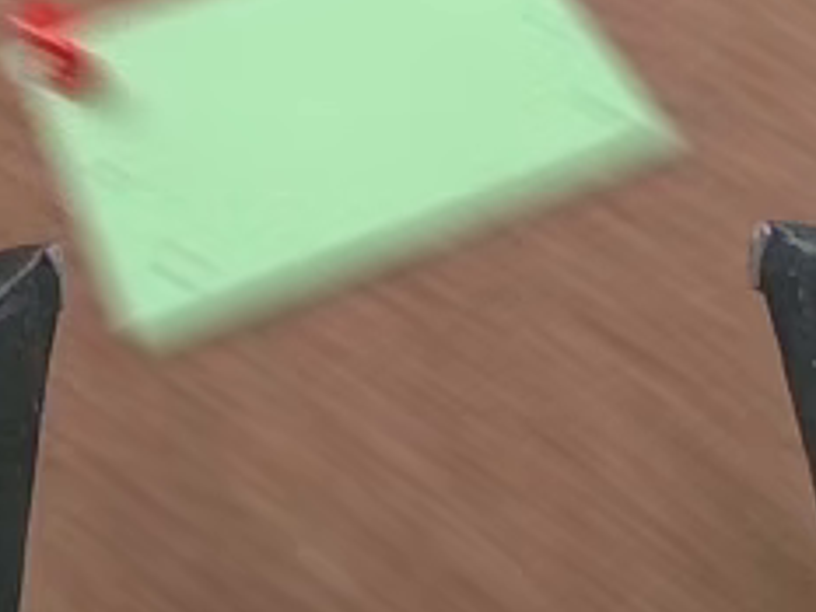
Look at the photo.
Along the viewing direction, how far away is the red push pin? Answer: Somewhere near 18.9 centimeters.
